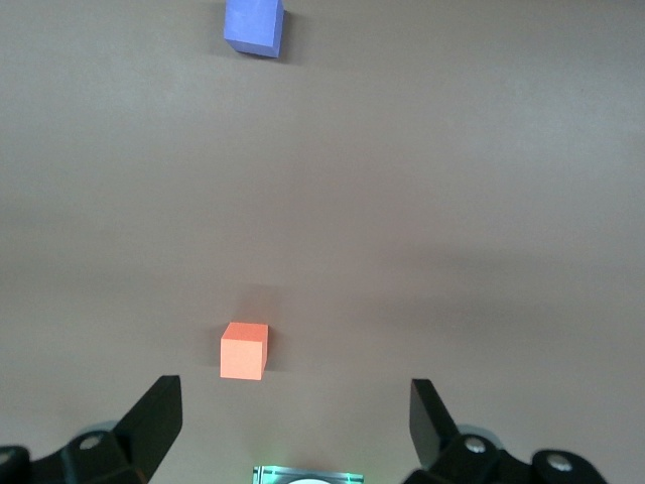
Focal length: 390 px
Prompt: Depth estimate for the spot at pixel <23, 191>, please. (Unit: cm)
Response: 56.1 cm.

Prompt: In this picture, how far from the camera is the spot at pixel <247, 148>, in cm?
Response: 55.1 cm.

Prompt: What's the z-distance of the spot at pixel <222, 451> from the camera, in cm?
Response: 67.6 cm.

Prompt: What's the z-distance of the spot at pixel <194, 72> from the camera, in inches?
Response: 20.7 in.

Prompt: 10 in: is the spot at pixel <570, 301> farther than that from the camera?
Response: Yes.

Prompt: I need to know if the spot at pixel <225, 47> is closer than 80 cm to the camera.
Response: Yes.

